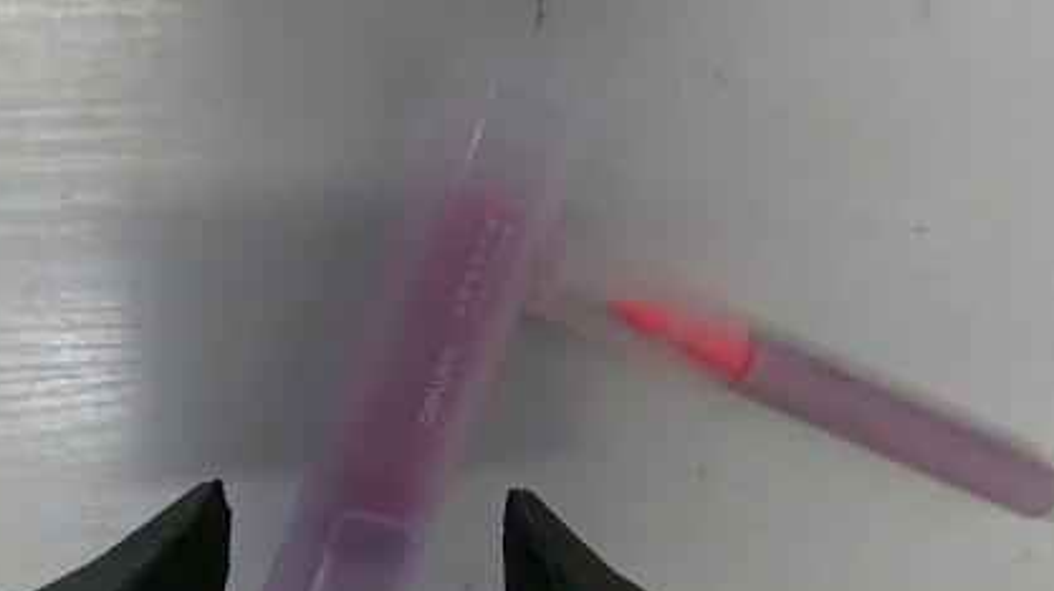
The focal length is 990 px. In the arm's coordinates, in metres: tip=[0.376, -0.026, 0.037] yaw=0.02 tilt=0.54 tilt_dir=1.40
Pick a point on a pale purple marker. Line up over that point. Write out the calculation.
Pale purple marker: pixel (415, 423)
Where the gripper would land: (351, 439)
Offset right in the image ≈ 0.011 m
Offset up in the image ≈ 0.003 m
Image right, in the arm's axes = (cos(yaw), sin(yaw)) = (cos(0.02), sin(0.02)) = (1.000, 0.020)
Image up, in the arm's axes = (-sin(yaw), cos(yaw)) = (-0.020, 1.000)
Move = offset right × image right + offset up × image up = 0.011 × (1.000, 0.020) + 0.003 × (-0.020, 1.000) = (0.011, 0.003) m
Goal = tip + move = (0.376, -0.026) + (0.011, 0.003) = (0.387, -0.023) m
Length of the move = √(0.011² + 0.003²) = 0.011 m
Lined up before the move (within 0.02 m)? 0.011 < 0.02, so yes
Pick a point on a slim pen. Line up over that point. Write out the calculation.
Slim pen: pixel (835, 395)
Where the gripper would land: (351, 439)
Offset right in the image ≈ 0.088 m
Offset up in the image ≈ 0.005 m
Image right, in the arm's axes = (cos(yaw), sin(yaw)) = (cos(0.02), sin(0.02)) = (1.000, 0.020)
Image up, in the arm's axes = (-sin(yaw), cos(yaw)) = (-0.020, 1.000)
Move = offset right × image right + offset up × image up = 0.088 × (1.000, 0.020) + 0.005 × (-0.020, 1.000) = (0.088, 0.007) m
Goal = tip + move = (0.376, -0.026) + (0.088, 0.007) = (0.464, -0.019) m
Length of the move = √(0.088² + 0.007²) = 0.088 m
Lined up before the move (within 0.02 m)? 0.088 ≥ 0.02, so no
